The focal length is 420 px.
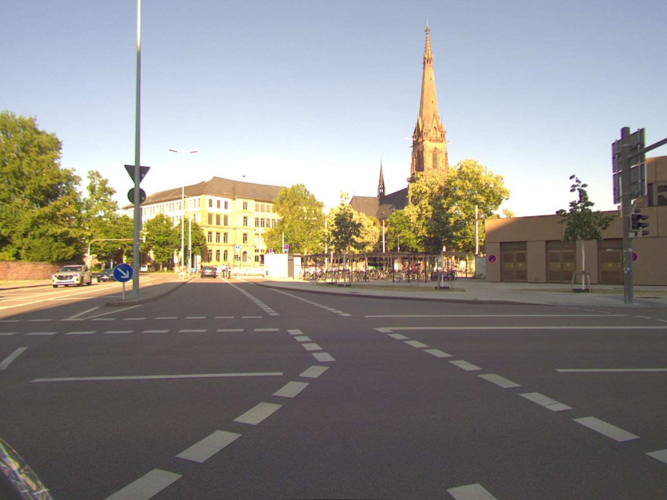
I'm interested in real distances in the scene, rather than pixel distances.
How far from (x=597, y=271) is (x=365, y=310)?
68.3 ft

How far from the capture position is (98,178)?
203 feet

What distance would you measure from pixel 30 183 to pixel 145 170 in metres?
56.2

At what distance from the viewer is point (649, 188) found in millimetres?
14309

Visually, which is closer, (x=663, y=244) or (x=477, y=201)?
(x=663, y=244)

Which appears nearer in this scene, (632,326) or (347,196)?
(632,326)

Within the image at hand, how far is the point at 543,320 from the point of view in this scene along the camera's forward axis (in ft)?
32.5

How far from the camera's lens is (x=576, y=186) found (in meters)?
20.8

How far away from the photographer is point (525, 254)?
29181 mm

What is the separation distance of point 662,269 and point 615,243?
2776 millimetres

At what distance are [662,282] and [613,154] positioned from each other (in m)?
12.8

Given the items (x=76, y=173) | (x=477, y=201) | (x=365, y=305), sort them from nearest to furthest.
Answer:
1. (x=365, y=305)
2. (x=76, y=173)
3. (x=477, y=201)

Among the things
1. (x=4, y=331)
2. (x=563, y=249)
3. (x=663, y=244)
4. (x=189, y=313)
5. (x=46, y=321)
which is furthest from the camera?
(x=563, y=249)

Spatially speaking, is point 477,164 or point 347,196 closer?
point 347,196

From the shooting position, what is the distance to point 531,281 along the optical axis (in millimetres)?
28588

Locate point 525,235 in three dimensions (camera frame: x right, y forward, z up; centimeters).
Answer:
(1340, 2891, 97)

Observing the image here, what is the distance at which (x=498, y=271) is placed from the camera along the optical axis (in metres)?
29.9

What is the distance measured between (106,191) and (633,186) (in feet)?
215

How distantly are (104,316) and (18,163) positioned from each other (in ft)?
209

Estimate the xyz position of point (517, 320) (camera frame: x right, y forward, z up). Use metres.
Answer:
(4.41, 9.91, -1.63)

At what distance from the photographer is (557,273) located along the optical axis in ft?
91.5

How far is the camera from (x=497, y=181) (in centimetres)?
7509

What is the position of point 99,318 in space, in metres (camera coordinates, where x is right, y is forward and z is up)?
(-5.88, 10.50, -1.66)
